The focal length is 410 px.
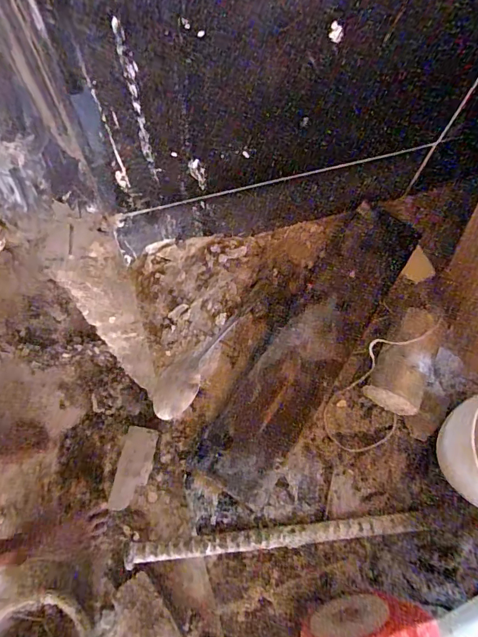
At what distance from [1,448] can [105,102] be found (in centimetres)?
104.0

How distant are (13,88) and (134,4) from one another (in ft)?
0.25

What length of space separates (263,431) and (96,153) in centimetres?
24.3

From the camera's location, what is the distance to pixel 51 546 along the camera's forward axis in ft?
3.18

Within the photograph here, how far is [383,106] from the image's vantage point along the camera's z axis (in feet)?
1.15

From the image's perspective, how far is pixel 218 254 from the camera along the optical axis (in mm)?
392

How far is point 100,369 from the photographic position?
3.633 feet

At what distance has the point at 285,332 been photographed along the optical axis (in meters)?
0.38

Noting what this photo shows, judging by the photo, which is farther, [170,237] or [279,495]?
[170,237]

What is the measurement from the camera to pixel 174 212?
1.129 feet

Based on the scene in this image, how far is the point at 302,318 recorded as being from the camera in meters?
0.38

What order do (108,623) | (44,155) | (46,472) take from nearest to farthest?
(44,155)
(108,623)
(46,472)

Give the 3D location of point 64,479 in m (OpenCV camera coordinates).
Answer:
(-0.428, 0.395, 1.014)

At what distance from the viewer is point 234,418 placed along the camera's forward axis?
0.35m

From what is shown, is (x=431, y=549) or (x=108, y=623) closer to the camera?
(x=431, y=549)

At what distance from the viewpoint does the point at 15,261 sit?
116.3 centimetres

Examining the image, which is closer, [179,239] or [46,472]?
[179,239]

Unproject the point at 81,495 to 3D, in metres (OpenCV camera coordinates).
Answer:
(-0.382, 0.429, 1.002)

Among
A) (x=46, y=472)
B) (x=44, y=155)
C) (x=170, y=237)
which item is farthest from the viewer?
(x=46, y=472)

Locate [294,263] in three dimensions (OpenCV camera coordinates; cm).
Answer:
(5.4, -5.4, 40.7)

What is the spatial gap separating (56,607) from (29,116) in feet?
2.99

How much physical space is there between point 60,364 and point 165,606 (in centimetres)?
63.0

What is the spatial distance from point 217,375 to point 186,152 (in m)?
0.18
